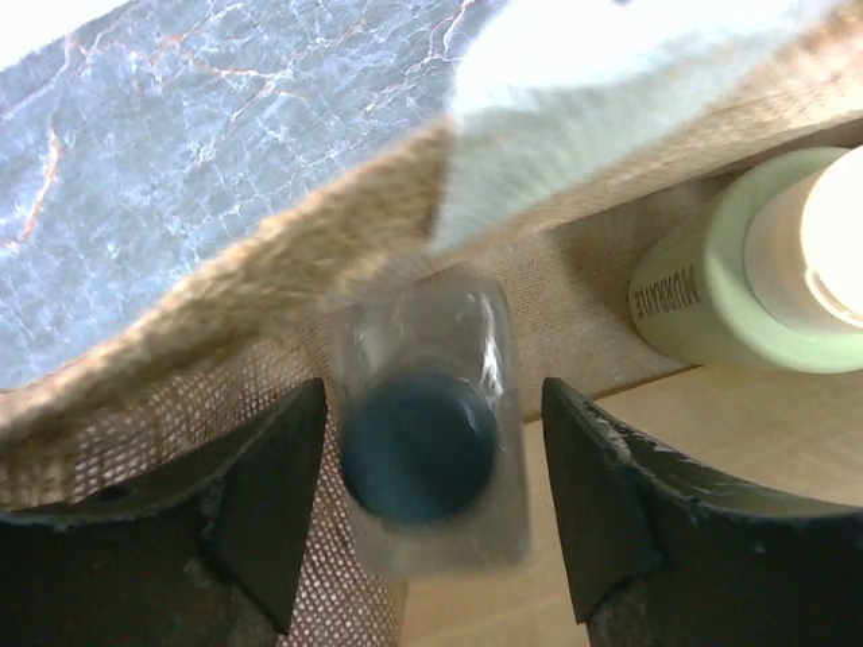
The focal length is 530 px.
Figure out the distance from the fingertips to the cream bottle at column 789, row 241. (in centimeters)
It measures 9.8 cm.
